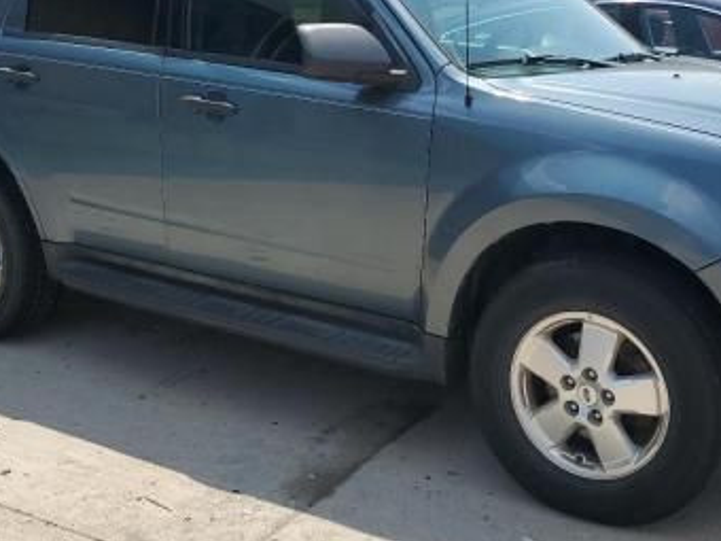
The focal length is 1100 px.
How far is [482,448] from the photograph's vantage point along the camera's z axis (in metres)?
3.99

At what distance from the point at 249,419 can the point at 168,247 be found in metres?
0.73

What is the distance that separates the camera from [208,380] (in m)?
4.66

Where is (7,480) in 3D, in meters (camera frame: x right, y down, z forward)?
(-1.17, 0.69, 3.81)

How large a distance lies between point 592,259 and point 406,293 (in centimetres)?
69

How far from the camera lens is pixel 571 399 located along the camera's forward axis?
11.0ft

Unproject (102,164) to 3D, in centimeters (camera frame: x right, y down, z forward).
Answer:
(-102, -43, 445)

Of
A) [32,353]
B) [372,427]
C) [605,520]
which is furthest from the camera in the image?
[32,353]

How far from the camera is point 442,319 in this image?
3.59m

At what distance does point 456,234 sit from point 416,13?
32.1 inches

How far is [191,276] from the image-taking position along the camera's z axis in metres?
4.33

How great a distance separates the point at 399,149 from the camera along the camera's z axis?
359 cm

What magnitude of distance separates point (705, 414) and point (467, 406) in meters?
1.38

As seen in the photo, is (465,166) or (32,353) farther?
(32,353)

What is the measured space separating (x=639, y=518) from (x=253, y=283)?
1622 mm

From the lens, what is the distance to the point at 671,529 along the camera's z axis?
339 cm

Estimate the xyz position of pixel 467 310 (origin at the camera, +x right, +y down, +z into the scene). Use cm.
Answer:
(35, 13, 363)

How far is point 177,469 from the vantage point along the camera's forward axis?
3.88 m

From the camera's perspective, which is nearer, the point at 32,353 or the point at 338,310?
the point at 338,310

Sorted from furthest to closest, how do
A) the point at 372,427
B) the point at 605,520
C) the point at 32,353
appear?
the point at 32,353 > the point at 372,427 > the point at 605,520

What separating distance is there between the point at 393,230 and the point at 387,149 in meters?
0.27

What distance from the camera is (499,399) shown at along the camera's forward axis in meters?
3.49

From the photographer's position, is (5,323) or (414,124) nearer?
(414,124)
